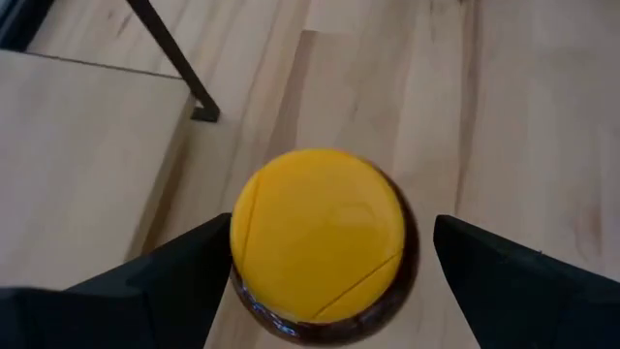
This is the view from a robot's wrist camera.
check: width of the yellow cap < 100 millimetres? Yes or no?
Yes.

